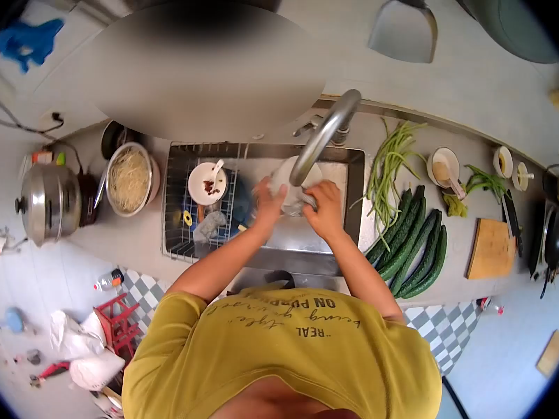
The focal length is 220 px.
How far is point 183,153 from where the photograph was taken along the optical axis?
62.4cm

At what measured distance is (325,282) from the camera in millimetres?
681

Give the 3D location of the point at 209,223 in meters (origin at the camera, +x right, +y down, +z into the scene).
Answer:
(-0.230, 0.046, 0.683)

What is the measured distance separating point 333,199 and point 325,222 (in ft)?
0.190

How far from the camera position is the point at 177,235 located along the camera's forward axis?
29.11 inches

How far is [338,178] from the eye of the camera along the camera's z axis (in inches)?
29.02

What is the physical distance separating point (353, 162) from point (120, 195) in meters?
0.816

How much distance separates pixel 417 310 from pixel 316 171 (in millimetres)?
1497

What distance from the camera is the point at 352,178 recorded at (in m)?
0.733

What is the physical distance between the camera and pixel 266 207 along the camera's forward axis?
0.488 metres

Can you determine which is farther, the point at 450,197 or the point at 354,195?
the point at 354,195

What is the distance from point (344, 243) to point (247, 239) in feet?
0.665

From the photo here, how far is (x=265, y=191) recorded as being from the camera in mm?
504

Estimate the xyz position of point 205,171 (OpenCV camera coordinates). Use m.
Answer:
(-0.231, -0.119, 0.644)

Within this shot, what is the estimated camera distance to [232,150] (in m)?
0.591

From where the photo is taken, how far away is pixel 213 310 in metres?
0.273

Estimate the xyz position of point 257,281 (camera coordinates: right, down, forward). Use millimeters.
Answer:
(-64, 217, 621)

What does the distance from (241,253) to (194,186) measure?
32.8 cm

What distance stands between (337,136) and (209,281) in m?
0.450
